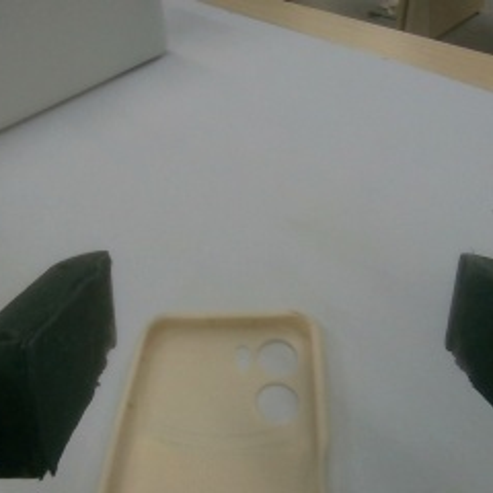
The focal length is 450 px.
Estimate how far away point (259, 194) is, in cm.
27.2
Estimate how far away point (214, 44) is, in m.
0.421
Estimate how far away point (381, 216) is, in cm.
24.7
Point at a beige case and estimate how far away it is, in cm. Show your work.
Location: (222, 428)
Endpoints: (124, 402), (323, 402)
Span in pixels = 323 − 124 = 199 px
True span ≈ 8.2 cm
Distance from the camera = focal length × true span ÷ span in pixels = 450 × 8.2 ÷ 199 = 18.5 cm
